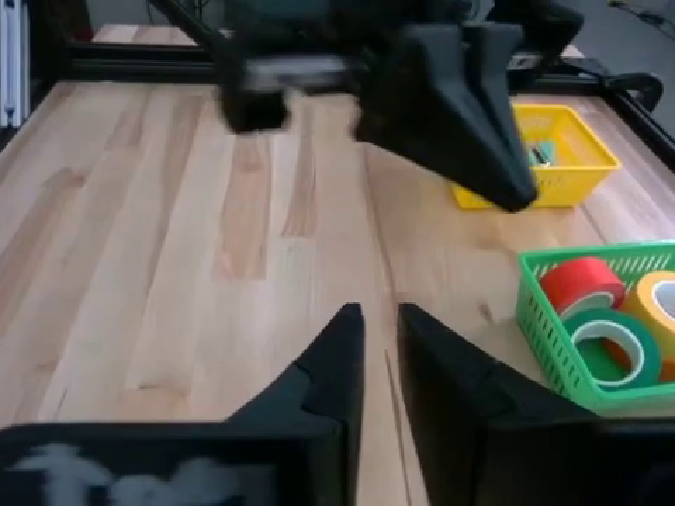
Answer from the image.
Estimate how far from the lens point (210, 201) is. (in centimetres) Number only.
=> 42.8
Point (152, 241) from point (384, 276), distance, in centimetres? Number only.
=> 19.7
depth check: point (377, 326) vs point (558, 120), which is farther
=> point (558, 120)
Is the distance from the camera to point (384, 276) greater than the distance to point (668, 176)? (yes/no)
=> no
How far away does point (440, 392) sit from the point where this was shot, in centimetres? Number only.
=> 8.1
